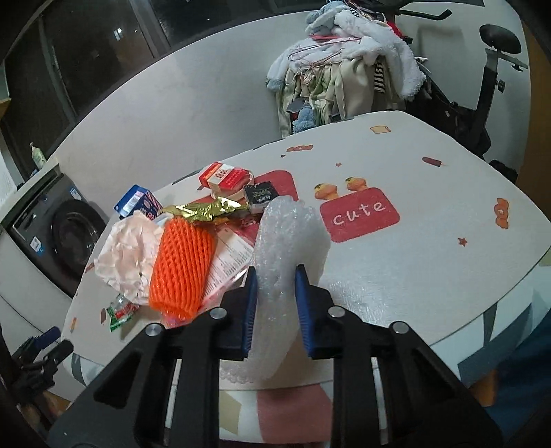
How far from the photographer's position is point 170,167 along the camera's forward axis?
111.0cm

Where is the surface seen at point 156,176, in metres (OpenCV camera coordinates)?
(-0.712, -0.264, 1.108)

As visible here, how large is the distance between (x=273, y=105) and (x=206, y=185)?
0.927 m

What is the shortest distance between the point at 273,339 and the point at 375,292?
0.121 meters

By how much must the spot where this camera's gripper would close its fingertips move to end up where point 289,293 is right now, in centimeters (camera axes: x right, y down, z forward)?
(0.7, 0.6, -1.1)

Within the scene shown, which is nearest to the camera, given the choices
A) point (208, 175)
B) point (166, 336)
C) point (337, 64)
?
point (166, 336)

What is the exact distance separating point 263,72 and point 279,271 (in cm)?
120.4

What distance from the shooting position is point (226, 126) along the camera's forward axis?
1.093m

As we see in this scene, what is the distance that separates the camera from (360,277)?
0.196 meters

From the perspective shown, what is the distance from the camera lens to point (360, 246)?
0.222 metres

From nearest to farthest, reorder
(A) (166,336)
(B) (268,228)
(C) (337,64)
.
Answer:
(A) (166,336) < (B) (268,228) < (C) (337,64)

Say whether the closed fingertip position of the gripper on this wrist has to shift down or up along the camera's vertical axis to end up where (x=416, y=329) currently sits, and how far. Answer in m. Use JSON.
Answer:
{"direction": "down", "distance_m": 0.058}

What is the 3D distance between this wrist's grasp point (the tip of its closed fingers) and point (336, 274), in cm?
10.3

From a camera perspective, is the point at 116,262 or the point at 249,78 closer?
the point at 116,262

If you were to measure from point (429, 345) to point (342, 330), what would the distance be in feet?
0.455

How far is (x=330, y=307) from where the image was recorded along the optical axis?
0.082 m

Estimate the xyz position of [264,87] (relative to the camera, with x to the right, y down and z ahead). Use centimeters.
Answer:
(-6.1, -74.8, 102.5)

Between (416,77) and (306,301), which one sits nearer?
(306,301)

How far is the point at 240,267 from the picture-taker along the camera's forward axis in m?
0.245

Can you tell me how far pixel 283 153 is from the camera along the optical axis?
0.449 m

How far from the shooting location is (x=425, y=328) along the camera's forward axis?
0.437ft

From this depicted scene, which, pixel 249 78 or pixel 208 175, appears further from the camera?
pixel 249 78

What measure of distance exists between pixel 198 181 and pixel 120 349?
0.421 metres

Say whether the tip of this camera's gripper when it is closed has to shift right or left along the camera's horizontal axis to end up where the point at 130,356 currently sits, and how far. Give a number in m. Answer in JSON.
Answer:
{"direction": "left", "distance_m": 0.050}

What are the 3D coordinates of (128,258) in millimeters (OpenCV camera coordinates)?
(-190, 48, 223)

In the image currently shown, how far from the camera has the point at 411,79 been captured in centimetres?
50.5

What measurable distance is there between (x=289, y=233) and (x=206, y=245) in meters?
0.159
